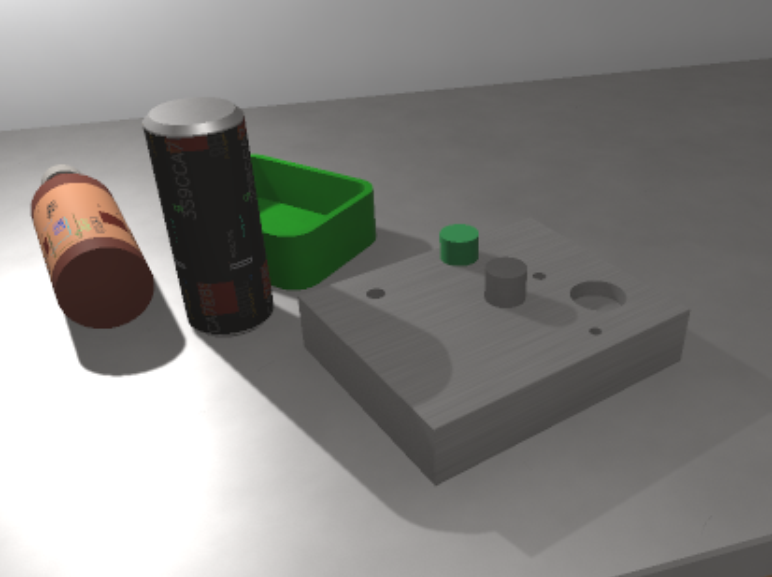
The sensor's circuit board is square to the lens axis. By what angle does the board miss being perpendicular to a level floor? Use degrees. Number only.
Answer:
32
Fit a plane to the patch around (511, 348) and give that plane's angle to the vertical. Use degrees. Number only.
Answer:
90
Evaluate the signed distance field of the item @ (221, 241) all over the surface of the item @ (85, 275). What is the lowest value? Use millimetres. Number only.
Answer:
18
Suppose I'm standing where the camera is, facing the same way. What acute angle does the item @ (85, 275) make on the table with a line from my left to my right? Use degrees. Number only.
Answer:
64
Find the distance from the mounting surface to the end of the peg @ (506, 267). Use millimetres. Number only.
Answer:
20
